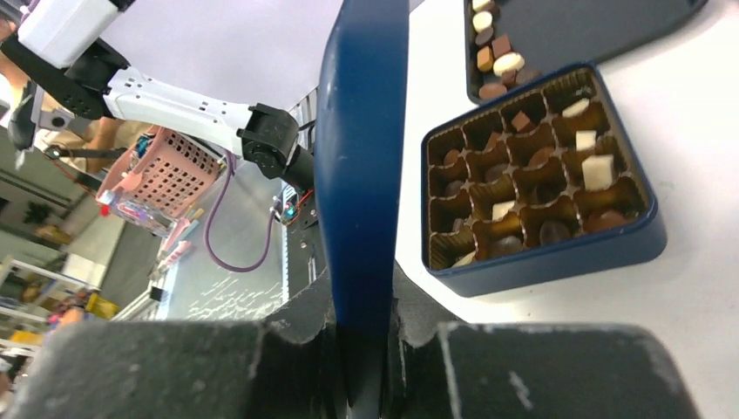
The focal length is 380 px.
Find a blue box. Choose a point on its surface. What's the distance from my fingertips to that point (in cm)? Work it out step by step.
Where the fingertips would meet: pixel (363, 253), depth ~ 15.0 cm
Blue box: pixel (478, 176), depth ~ 39.1 cm
Forward = object depth - fingertip depth = 39.1 - 15.0 = 24.1 cm
Right of the fingertips ~ 11.7 cm
Down from the fingertips ~ -5.2 cm
Straight-line distance = sqrt(forward**2 + right**2 + down**2) = sqrt(24.1**2 + 11.7**2 + (-5.2)**2) = 27.3 cm
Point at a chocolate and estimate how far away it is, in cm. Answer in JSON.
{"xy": [550, 231], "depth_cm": 31.8}
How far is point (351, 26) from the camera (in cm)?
6.2
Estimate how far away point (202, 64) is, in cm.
78.8
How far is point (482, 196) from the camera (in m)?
0.371
